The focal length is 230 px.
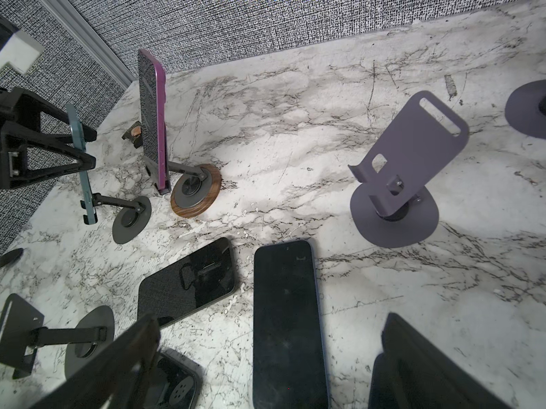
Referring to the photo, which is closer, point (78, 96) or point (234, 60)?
point (234, 60)

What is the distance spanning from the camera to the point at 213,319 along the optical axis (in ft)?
0.903

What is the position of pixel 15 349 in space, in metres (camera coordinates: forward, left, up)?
(0.230, 0.255, -0.134)

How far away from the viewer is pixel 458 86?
11.80 inches

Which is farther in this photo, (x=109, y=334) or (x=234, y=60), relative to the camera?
(x=234, y=60)

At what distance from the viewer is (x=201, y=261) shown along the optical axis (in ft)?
1.015

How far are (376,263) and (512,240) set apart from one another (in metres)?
0.116

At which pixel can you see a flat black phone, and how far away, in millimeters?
[285,319], 237 millimeters

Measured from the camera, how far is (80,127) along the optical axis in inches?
10.82

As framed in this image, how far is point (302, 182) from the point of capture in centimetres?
32.0

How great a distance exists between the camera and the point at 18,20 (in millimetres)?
517

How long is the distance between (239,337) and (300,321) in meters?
0.073

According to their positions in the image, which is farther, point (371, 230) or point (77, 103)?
point (77, 103)

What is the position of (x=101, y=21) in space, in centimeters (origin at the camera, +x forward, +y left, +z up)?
(61.5, 47.0, 46.7)

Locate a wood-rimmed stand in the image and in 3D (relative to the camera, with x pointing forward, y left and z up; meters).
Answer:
(195, 193), at (0.373, 0.126, 0.018)

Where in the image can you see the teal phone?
(86, 191)

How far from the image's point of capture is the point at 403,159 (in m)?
0.188

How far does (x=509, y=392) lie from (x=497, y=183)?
16.9cm

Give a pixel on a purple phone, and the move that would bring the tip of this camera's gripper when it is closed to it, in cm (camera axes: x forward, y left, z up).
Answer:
[152,117], offset (17.3, 14.3, 14.5)

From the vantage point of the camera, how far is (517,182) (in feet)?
0.735
